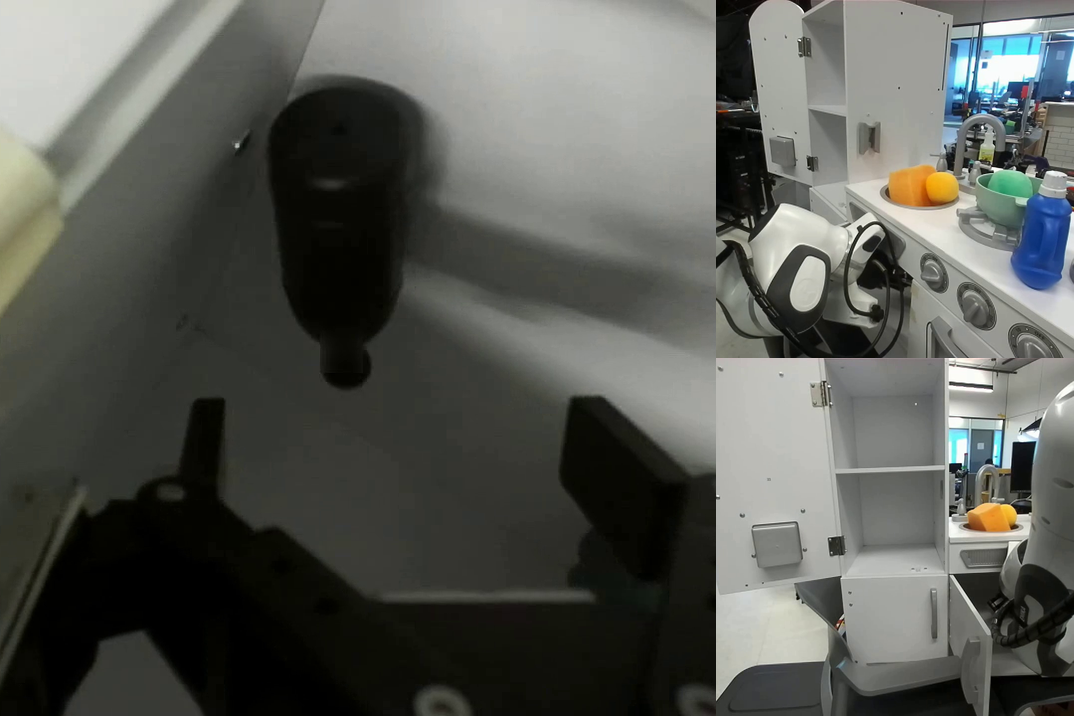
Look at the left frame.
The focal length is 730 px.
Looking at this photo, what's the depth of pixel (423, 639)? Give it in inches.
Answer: 3.3 inches
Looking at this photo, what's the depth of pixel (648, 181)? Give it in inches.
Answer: 6.4 inches
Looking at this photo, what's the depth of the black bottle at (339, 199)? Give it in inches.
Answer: 6.3 inches
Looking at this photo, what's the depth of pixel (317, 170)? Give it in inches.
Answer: 6.2 inches
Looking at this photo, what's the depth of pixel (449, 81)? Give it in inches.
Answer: 6.5 inches
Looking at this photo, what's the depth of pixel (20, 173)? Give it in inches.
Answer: 3.2 inches
